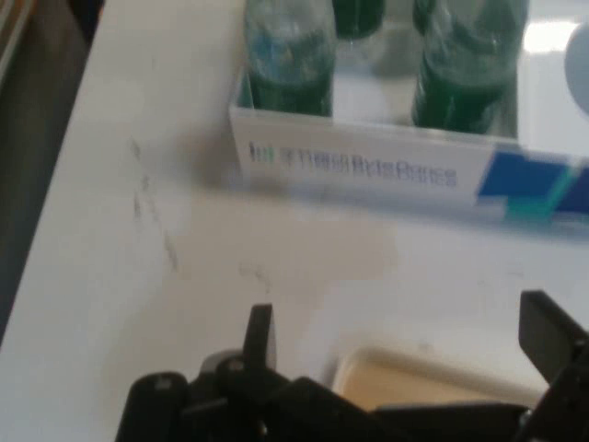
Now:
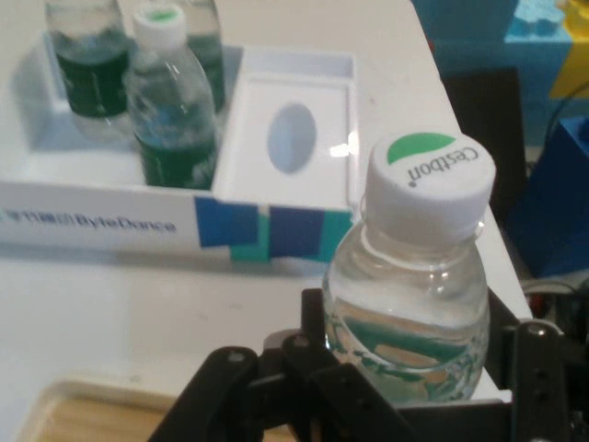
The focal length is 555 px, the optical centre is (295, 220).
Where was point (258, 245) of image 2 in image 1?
[543, 202]
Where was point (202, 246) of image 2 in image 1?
[476, 199]
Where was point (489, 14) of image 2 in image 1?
out of view
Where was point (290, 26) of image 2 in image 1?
out of view
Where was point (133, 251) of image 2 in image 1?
[395, 199]
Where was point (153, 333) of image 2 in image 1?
[432, 292]
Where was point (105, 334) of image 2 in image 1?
[382, 289]
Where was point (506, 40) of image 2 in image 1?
out of view
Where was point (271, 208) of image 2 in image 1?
[584, 166]
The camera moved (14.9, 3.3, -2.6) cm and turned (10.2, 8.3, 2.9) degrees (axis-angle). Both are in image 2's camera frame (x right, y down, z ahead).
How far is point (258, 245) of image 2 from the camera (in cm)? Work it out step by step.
Match in image 1: (543, 202)
Lens distortion: small
Without the rotation = (543, 202) rotated by (-10.2, -8.3, -2.9) degrees = (455, 290)
Parallax in x = 455 - 258 = 197 px
Pixels from centre = 455 - 295 = 160 px
Depth = (focal length * move right - pixels from centre * move ahead) / parallax = (555 * 14.9 - 160 * (-2.6)) / 197 = (8269.5 - (-416)) / 197 = 8685.5 / 197 = 44.1 cm
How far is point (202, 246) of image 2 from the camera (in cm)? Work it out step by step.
Match in image 1: (476, 199)
Lens distortion: small
Without the rotation = (476, 199) rotated by (-10.2, -8.3, -2.9) degrees = (393, 291)
Parallax in x = 393 - 202 = 191 px
Pixels from centre = 393 - 295 = 98 px
Depth = (focal length * move right - pixels from centre * move ahead) / parallax = (555 * 14.9 - 98 * (-2.6)) / 191 = (8269.5 - (-254.8)) / 191 = 8524.3 / 191 = 44.6 cm
